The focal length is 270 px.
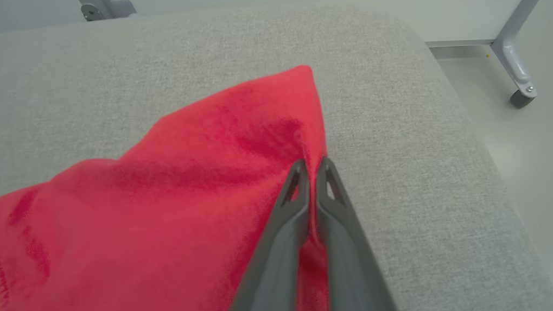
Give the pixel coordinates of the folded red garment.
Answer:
[172,211]

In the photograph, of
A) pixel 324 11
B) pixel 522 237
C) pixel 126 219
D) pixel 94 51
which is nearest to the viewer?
pixel 126 219

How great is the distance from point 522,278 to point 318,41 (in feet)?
0.84

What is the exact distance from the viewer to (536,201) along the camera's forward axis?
1.733ft

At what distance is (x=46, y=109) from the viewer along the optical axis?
0.751 ft

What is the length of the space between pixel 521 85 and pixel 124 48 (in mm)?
868

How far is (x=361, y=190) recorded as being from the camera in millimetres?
184

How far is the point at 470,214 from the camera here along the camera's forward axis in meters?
0.18

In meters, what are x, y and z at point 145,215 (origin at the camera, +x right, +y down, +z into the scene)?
(-0.069, 0.032, 0.150)

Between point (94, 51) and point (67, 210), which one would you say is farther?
point (94, 51)

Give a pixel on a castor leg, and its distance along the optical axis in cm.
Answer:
[516, 69], 63.2 cm

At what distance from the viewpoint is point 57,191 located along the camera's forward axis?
158 mm

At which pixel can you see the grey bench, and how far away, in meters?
(417, 166), 0.194 meters

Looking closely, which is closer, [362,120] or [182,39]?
[362,120]

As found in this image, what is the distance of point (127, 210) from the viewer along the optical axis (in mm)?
153

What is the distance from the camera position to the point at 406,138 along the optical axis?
20.7 cm

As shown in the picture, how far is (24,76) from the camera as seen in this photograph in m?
0.26

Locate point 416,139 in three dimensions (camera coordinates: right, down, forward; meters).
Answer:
(0.114, -0.013, 0.207)

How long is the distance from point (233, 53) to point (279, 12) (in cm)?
9.5

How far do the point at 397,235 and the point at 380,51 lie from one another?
189 mm
